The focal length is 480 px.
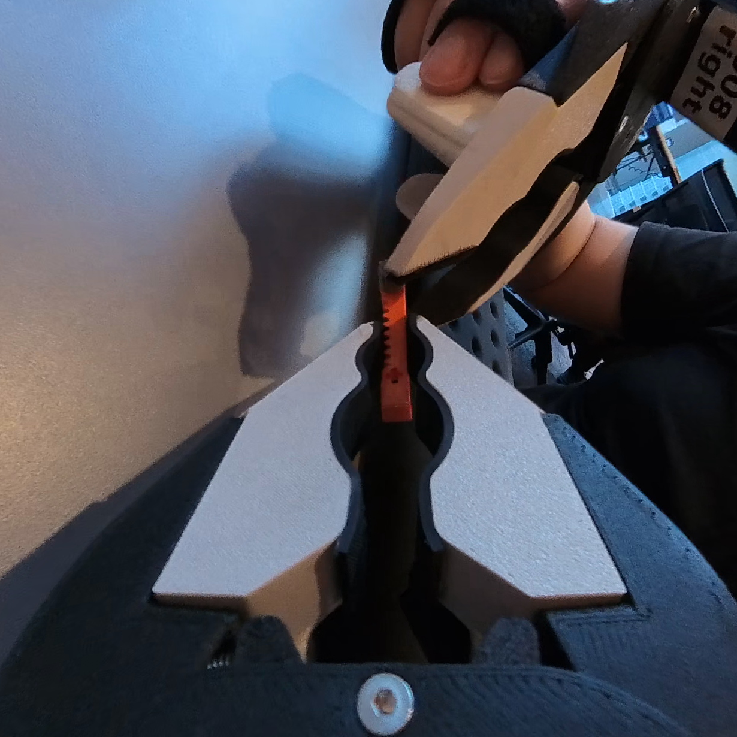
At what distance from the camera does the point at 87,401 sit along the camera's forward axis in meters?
0.12

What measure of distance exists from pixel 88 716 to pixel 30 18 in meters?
0.17

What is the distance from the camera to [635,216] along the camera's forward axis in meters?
1.77

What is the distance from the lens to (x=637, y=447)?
31.8 cm

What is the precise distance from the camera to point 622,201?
4660 mm

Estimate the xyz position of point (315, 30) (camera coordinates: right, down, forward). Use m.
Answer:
(-0.027, -0.182, 0.262)

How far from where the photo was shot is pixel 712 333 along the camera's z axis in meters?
0.35

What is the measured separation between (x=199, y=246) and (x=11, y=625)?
0.355 ft

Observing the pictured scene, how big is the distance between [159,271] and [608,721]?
0.14 metres

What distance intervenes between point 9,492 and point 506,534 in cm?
9.8

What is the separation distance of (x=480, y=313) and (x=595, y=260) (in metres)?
0.21

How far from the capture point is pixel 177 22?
18.2cm

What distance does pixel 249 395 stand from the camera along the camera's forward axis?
0.15 m

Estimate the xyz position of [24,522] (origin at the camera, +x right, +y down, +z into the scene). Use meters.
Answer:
(-0.069, 0.031, 0.103)

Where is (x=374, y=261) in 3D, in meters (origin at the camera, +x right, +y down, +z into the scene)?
(0.004, -0.052, 0.236)

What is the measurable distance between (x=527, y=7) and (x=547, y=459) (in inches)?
5.34

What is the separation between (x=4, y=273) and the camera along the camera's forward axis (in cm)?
11.5

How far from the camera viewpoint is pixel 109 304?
0.13 meters
